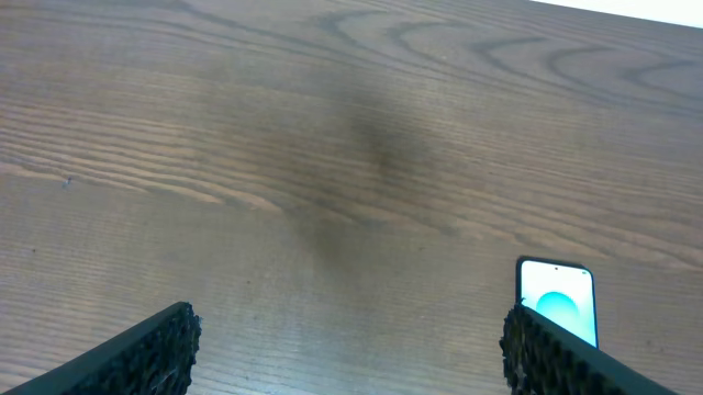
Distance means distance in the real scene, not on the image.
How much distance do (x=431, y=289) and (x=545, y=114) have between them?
260 mm

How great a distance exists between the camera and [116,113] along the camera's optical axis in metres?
0.391

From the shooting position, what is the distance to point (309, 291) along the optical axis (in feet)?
1.116

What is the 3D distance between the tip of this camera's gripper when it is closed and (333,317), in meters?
0.252

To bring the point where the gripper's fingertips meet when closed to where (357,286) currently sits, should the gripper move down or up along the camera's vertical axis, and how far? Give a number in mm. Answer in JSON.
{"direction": "down", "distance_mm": 52}

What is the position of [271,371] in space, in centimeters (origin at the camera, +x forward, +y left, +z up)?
(31.4, 7.3, -15.4)

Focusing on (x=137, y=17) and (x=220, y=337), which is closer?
(x=220, y=337)

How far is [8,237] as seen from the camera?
0.337 m

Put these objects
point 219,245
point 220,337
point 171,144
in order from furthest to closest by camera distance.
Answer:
point 171,144 → point 219,245 → point 220,337

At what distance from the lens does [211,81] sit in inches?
16.32

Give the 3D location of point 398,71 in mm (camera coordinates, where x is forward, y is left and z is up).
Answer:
(438, -54, 155)

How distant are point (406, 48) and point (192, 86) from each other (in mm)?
264

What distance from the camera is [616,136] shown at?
0.427 meters

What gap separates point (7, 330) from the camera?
310 millimetres

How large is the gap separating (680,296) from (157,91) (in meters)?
0.605

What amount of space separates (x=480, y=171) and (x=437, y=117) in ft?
0.264

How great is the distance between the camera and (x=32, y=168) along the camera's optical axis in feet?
1.188

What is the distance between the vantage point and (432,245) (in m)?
0.364

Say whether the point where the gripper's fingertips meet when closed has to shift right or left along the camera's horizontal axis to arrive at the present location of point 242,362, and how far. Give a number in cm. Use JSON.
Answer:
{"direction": "left", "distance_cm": 9.8}

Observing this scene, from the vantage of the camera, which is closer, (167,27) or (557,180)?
(557,180)

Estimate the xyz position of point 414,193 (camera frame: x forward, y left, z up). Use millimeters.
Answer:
(383, -65, 5)

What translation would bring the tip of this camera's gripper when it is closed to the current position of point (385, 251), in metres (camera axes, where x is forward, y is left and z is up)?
(0.264, -0.032, -0.020)

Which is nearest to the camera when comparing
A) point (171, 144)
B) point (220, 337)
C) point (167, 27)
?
point (220, 337)

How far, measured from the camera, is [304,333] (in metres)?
0.327

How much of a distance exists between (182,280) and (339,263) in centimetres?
14.9

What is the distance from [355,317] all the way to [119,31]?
43.9 cm

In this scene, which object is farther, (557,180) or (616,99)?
(616,99)
